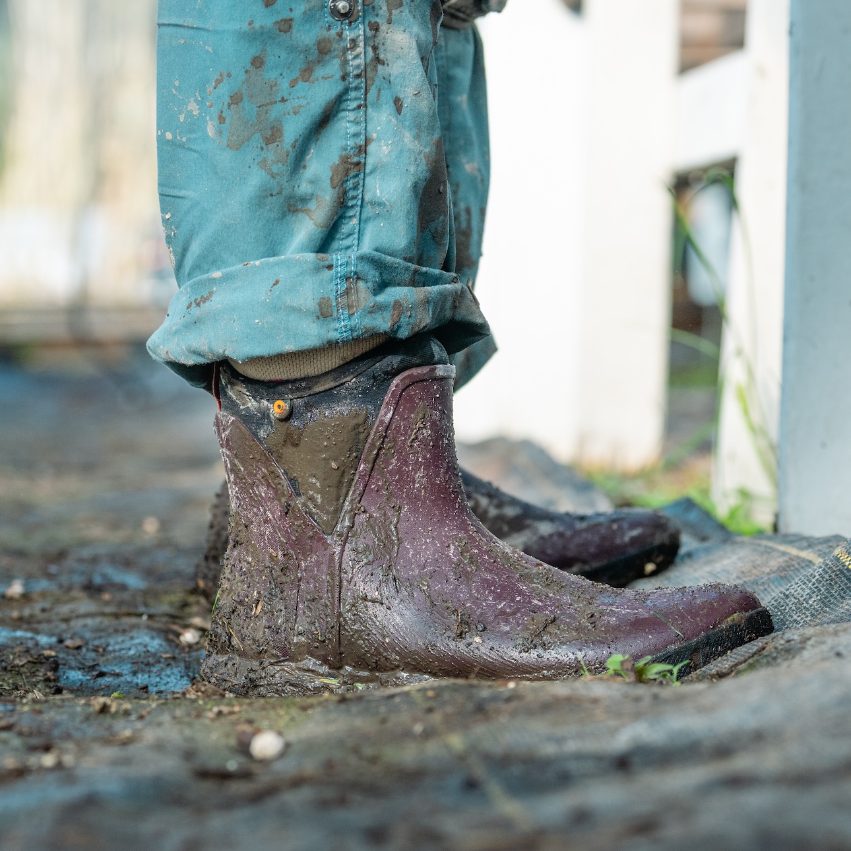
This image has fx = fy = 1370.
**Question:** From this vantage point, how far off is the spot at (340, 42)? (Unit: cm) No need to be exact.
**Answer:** Roughly 67 cm.

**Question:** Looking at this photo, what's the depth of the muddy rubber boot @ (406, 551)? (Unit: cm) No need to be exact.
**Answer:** Roughly 69 cm.

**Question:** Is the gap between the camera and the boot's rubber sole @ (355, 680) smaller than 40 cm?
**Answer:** No.

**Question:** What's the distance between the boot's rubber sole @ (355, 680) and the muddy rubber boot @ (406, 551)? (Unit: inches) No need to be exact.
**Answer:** Roughly 3 in.

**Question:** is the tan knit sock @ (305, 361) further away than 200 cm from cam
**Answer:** No.

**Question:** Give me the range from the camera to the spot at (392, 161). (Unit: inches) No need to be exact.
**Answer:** Roughly 27 in.

